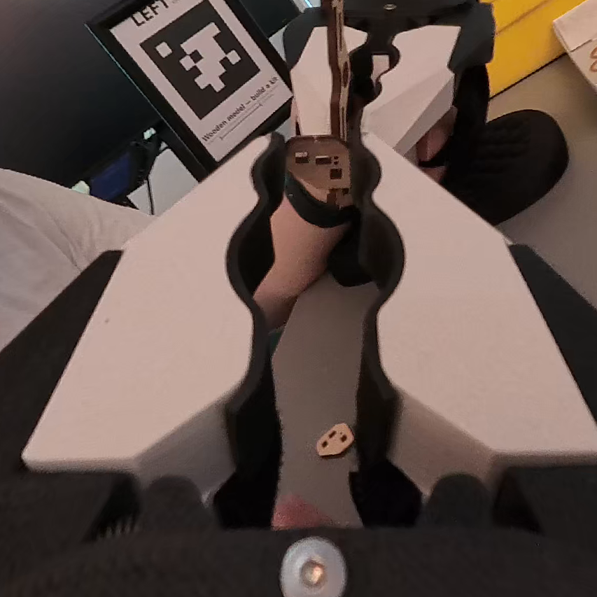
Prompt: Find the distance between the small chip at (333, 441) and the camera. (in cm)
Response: Roughly 29.0 centimeters

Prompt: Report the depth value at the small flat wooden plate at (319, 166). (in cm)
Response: Roughly 15.4 centimeters

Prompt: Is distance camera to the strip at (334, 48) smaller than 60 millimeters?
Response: No

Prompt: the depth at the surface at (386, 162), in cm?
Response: Roughly 11.4 centimeters

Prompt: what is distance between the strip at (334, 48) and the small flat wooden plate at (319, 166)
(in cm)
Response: Roughly 3.3 centimeters

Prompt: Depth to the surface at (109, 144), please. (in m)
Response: Roughly 1.796 meters

